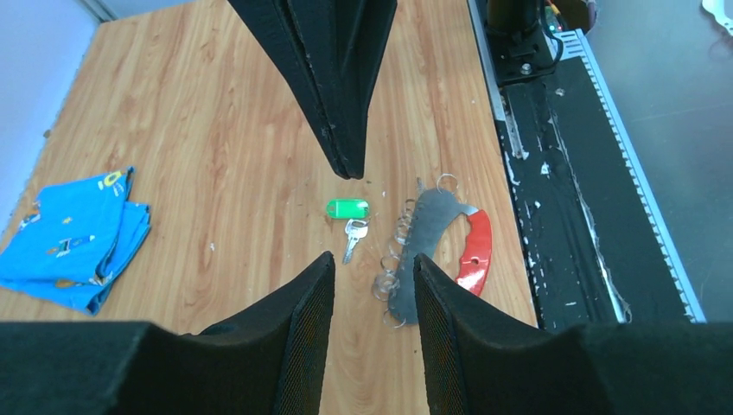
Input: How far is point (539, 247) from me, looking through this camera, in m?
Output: 0.370 m
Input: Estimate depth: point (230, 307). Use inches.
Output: 16.3 in
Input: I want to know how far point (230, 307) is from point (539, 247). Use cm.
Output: 33.5 cm
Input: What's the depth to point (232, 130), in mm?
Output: 535 mm
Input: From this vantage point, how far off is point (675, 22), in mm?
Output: 451 mm
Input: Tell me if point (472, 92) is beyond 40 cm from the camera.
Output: Yes
